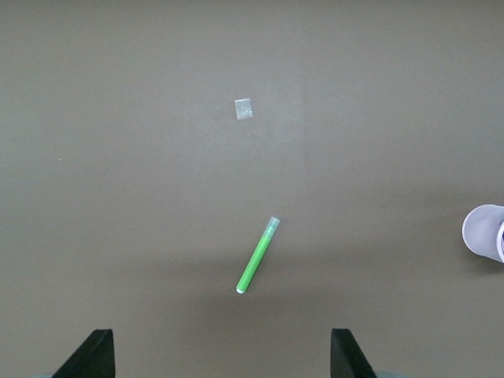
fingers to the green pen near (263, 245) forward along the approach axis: 16.0 inches
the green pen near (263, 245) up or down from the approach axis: down
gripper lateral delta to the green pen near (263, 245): right: 1.4 inches
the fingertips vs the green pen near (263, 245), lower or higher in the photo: lower
